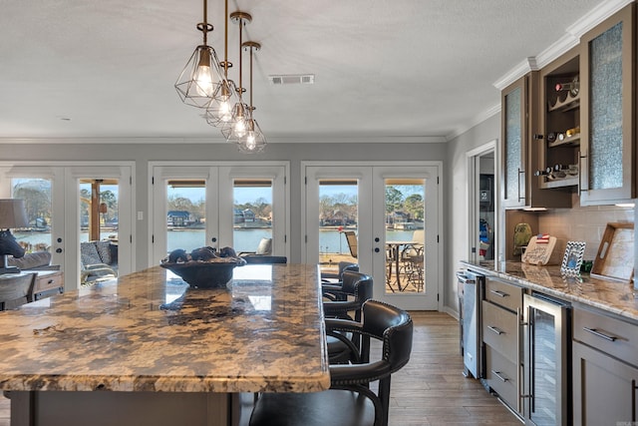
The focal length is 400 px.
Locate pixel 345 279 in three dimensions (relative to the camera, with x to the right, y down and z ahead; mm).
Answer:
(162, 409, 2473)

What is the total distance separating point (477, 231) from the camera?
4.65m

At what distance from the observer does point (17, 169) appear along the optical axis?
5504 mm

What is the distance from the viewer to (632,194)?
1926mm

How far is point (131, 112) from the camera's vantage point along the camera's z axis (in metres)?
4.19

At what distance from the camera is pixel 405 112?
4.24 meters

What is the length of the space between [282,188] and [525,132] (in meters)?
3.28

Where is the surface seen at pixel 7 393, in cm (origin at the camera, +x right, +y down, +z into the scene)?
(-70, 40, 91)

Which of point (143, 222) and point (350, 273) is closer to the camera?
point (350, 273)

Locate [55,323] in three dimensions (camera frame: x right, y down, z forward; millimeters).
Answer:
(-782, 328, 1198)

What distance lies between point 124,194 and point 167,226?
747 mm

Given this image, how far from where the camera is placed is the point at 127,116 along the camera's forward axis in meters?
4.35

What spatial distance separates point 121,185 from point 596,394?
18.2ft

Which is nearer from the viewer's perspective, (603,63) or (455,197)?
(603,63)

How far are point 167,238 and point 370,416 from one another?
189 inches

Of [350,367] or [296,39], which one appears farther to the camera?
[296,39]

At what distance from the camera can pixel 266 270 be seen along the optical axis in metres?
2.54

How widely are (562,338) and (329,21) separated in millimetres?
2035

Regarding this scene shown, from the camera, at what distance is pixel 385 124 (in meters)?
4.79

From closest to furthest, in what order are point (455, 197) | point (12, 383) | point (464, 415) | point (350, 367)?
1. point (12, 383)
2. point (350, 367)
3. point (464, 415)
4. point (455, 197)

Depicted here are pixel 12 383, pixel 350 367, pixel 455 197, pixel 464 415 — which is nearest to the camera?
pixel 12 383

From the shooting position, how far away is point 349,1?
204 centimetres

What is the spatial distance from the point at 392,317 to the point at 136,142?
5078mm
